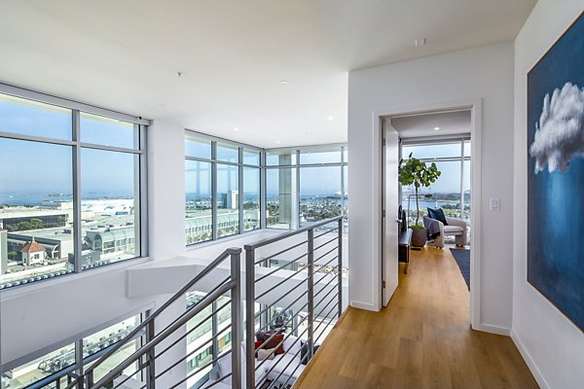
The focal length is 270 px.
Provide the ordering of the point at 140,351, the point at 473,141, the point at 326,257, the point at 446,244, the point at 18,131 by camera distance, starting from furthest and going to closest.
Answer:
1. the point at 326,257
2. the point at 446,244
3. the point at 18,131
4. the point at 473,141
5. the point at 140,351

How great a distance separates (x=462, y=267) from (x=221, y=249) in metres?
5.05

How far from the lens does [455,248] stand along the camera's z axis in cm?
581

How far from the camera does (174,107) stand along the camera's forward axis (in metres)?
4.28

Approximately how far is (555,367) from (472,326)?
93 centimetres

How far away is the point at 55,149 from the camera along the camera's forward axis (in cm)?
391

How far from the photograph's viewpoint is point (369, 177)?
112 inches

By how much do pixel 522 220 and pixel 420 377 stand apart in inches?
55.8

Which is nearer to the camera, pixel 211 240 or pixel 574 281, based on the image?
pixel 574 281

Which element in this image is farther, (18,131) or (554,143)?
(18,131)

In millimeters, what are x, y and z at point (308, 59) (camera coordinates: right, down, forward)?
(160, -1340, 2729)

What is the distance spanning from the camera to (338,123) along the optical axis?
5441 millimetres

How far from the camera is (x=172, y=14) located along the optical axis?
2045mm

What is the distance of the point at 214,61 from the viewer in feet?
9.16

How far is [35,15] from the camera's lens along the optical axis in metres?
2.04

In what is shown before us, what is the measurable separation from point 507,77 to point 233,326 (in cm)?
289

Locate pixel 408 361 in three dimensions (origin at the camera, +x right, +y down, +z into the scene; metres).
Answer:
(0.87, 1.25, 2.05)

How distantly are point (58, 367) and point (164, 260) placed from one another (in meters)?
1.98

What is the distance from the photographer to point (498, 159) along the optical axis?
2.39 m

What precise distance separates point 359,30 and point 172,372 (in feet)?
21.0

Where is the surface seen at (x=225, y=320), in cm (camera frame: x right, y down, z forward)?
(-160, 302, 658)

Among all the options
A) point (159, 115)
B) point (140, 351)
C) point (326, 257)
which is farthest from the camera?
point (326, 257)

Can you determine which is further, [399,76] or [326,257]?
[326,257]
